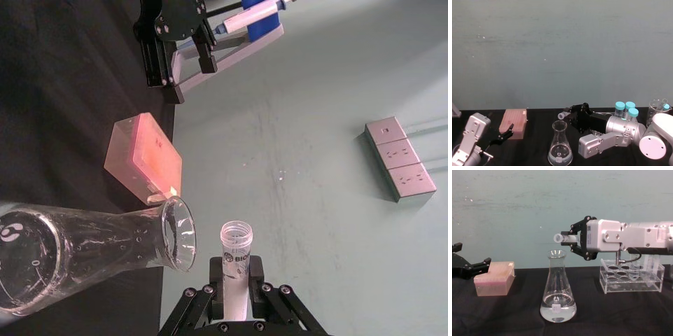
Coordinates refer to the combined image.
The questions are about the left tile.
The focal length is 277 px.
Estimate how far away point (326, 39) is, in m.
1.10
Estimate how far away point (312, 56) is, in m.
1.08
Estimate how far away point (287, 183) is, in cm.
83.3
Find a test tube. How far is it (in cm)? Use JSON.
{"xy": [237, 258], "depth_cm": 14.4}
